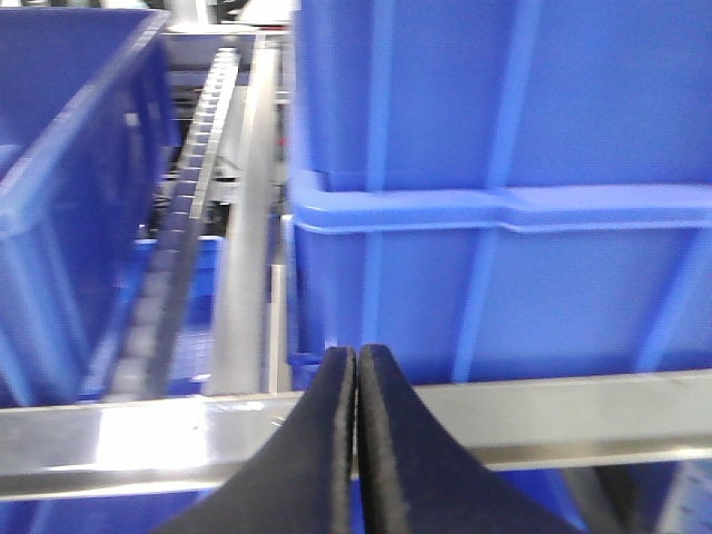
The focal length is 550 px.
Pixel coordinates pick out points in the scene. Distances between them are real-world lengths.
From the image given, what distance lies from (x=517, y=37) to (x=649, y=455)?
344 millimetres

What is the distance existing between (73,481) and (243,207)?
29.5cm

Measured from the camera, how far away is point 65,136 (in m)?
0.360

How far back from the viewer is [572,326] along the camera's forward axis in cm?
37.5

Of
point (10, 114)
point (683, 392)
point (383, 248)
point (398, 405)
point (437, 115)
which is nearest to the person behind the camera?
point (398, 405)

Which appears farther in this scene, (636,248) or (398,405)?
(636,248)

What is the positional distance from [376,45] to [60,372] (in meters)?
0.290

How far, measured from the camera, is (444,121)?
0.287 meters

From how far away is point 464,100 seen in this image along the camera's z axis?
0.925 ft

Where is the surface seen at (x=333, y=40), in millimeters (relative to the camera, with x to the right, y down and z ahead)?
(-11, -99, 262)

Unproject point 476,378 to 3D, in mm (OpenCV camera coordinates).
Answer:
(86, 92, 392)

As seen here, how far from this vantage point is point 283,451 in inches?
3.01

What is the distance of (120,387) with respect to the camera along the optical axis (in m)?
0.413

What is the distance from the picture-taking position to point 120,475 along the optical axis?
1.238ft

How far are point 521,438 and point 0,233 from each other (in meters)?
0.366

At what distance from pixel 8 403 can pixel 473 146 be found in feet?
1.103

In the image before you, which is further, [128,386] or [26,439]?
[128,386]

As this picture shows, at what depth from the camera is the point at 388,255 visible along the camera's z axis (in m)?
0.322

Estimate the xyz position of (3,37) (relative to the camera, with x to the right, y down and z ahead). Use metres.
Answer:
(-0.410, -0.248, 0.644)

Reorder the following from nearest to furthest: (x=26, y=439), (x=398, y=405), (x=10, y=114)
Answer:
(x=398, y=405) < (x=26, y=439) < (x=10, y=114)

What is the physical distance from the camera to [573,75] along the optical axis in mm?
285

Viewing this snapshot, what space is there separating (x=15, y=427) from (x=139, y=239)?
237 mm

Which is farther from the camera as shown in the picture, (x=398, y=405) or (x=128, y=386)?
(x=128, y=386)
